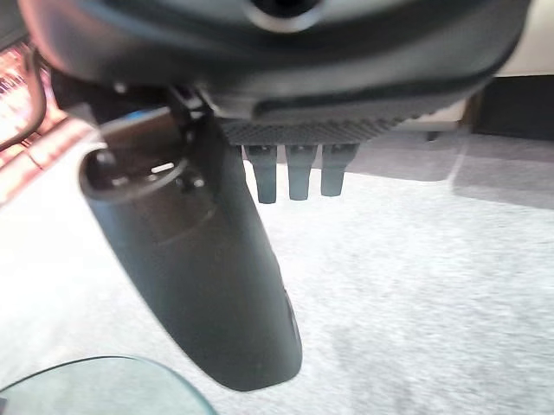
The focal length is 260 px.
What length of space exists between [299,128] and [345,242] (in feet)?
1.860

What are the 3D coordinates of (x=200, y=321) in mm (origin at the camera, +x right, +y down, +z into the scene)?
(-22, 30, 75)

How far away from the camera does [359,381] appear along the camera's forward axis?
16.74 inches

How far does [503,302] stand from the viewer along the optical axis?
1.352 ft

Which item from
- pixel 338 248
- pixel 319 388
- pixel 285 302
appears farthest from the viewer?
pixel 338 248

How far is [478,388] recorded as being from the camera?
35.9cm

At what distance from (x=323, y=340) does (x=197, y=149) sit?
0.507 metres

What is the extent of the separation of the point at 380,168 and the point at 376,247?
26.3 centimetres

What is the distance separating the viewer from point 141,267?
0.209 ft

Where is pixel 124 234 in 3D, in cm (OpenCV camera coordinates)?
(-3.5, 0.4, 5.9)

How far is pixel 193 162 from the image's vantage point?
0.057 meters

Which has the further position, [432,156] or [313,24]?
[432,156]

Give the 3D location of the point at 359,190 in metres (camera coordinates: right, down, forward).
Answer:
(0.218, -0.068, 0.700)

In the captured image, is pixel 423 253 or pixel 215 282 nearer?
pixel 215 282

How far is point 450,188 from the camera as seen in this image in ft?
1.943

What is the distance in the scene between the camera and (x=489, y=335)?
0.392 m

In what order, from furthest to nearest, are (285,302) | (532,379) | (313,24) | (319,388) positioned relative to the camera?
(319,388), (532,379), (285,302), (313,24)

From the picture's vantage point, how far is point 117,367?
0.712 ft

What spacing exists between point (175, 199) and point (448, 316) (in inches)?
20.11

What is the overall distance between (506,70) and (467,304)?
15.44 inches

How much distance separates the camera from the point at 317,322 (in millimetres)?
517

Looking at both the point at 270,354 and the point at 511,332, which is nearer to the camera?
the point at 270,354

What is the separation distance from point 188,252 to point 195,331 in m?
0.029
